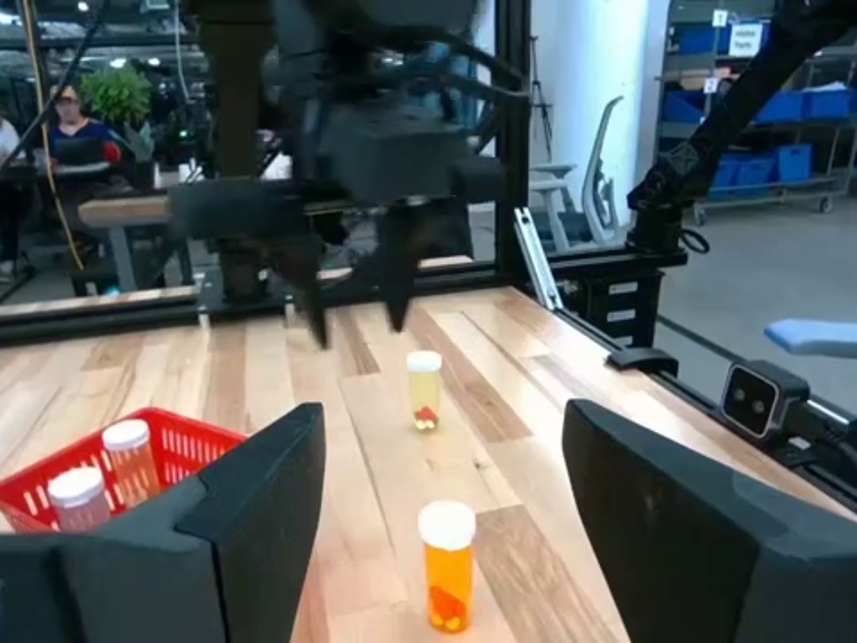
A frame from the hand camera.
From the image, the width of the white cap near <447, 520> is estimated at 2.6 centimetres.
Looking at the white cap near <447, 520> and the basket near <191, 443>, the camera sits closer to the white cap.
